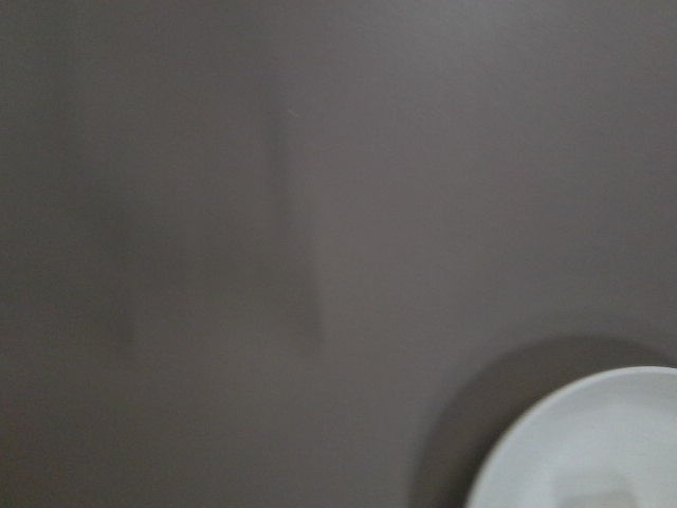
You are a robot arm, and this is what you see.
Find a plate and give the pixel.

column 592, row 445

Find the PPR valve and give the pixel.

The camera can't see the PPR valve from here.

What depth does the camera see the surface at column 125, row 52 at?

The camera is separated from the surface at column 125, row 52 by 237 mm.

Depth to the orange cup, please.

This photo doesn't show any orange cup.

